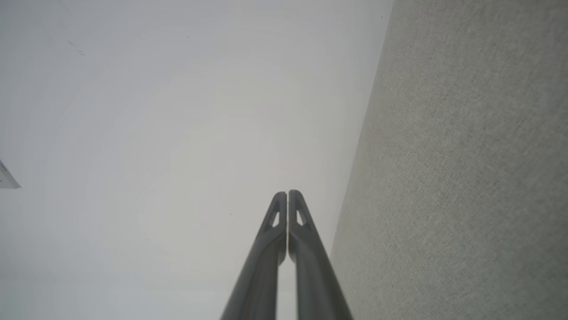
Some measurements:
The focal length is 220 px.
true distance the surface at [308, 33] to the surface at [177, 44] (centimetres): 26.8
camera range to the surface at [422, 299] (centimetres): 20.1
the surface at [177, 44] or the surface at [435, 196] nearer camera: surface at [435, 196]
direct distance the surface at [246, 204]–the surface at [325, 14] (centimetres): 49.7
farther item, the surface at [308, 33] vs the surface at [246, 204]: surface at [246, 204]
